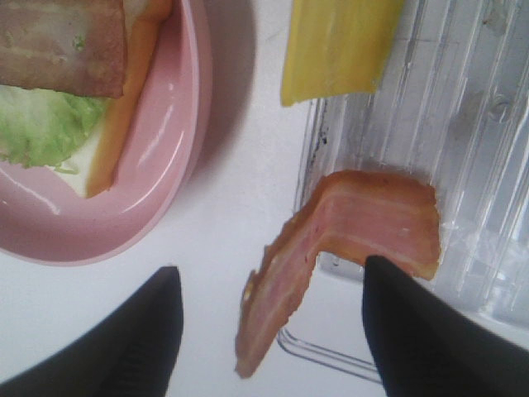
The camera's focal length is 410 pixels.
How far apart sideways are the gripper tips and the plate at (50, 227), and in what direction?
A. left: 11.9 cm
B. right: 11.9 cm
A
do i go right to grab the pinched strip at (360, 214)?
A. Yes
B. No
A
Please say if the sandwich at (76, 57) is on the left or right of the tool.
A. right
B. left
B
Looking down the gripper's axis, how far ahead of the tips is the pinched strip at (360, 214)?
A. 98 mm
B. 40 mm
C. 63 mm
C
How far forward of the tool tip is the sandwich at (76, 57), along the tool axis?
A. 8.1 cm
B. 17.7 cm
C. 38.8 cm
A
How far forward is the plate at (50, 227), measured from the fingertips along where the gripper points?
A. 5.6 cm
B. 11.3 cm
B
